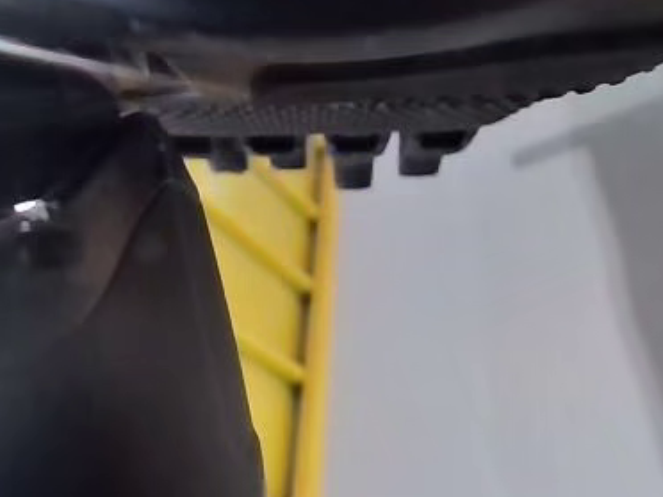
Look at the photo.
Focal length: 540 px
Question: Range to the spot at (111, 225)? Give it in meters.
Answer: 0.059 meters.

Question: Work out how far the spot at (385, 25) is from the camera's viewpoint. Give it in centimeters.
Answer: 5.4 centimeters.

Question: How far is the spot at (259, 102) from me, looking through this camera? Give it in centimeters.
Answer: 6.9 centimeters.

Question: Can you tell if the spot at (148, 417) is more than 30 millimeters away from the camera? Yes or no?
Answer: Yes.

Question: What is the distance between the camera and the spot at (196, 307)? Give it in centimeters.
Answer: 7.1 centimeters.

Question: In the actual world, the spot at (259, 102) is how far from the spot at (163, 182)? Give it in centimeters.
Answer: 1.6 centimeters.

